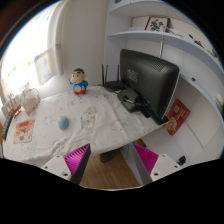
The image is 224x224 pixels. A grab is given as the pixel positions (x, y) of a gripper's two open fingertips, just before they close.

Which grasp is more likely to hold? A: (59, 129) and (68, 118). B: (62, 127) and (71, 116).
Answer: A

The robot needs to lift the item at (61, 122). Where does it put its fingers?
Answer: [[56, 126], [69, 120]]

